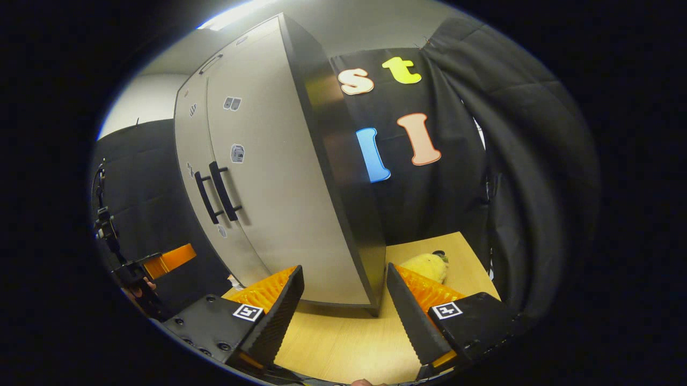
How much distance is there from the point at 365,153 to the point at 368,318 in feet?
2.61

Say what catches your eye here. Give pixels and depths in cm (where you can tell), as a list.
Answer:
- light wooden table (344, 338)
- cabinet (268, 177): 27.9 cm

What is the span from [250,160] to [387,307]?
558mm

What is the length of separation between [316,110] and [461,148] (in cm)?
84.8

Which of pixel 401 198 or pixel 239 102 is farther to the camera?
pixel 401 198

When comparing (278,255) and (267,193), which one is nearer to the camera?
(267,193)

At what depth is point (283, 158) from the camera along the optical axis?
260 millimetres

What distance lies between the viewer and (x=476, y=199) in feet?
2.49

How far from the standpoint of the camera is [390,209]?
0.91m

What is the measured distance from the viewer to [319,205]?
27.4 centimetres

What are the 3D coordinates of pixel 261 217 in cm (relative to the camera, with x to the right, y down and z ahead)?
(-17.1, 4.8, 31.9)

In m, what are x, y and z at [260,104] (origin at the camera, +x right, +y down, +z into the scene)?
(-0.148, -0.183, 0.234)

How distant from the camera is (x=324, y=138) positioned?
9.84 inches

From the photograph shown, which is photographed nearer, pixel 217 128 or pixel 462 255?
pixel 217 128

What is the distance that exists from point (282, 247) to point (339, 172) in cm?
21.4

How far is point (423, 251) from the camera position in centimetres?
70.5

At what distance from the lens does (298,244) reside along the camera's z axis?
31.5 centimetres

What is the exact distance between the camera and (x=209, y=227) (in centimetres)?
40.9
